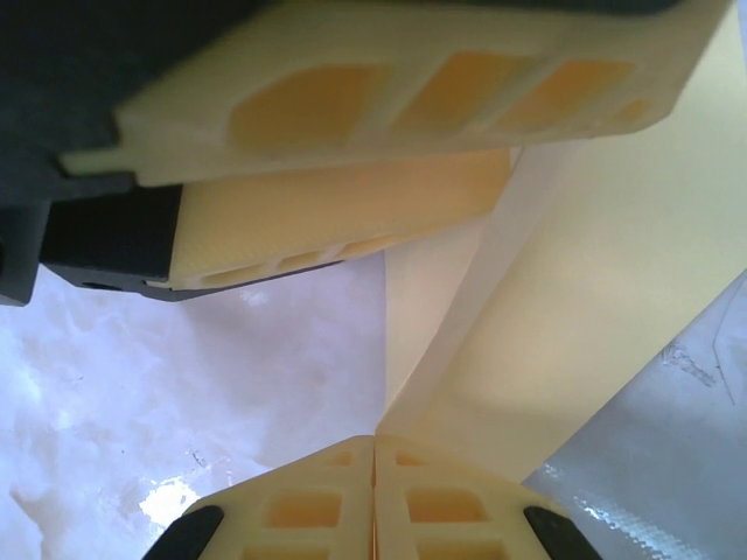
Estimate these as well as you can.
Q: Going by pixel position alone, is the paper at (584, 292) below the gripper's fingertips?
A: No.
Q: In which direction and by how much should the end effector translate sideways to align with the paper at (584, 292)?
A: Should be 2.2 inches to the right.
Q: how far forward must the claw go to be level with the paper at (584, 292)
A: Around 1.6 inches forward.
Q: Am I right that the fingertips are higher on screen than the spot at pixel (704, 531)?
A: Yes.
